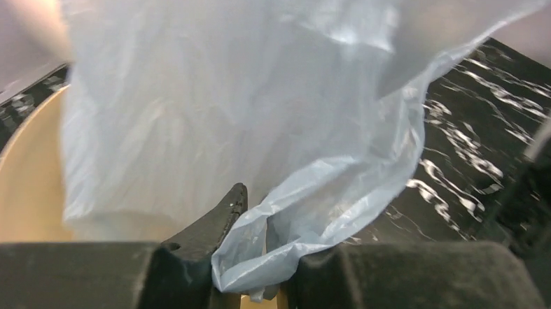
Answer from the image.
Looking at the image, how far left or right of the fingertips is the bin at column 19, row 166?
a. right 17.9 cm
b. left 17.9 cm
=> b.
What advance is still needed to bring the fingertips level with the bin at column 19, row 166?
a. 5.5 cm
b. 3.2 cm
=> a.
